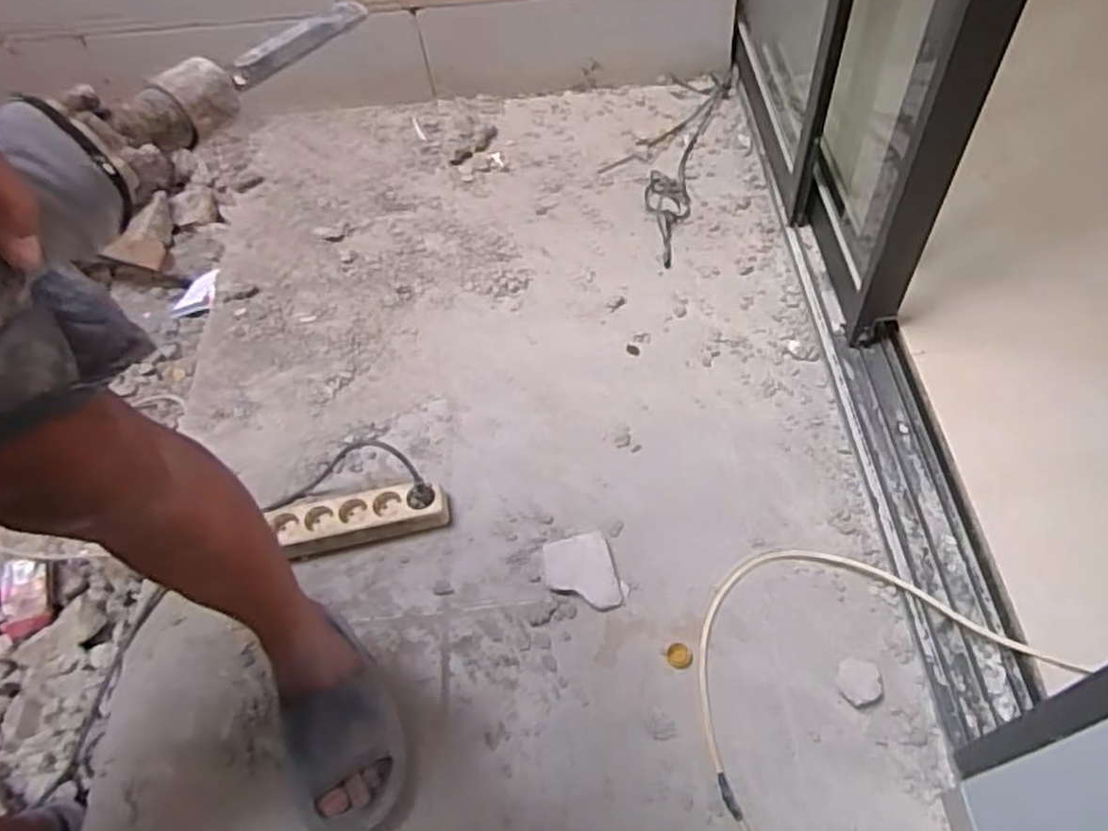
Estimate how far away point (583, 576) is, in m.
0.931
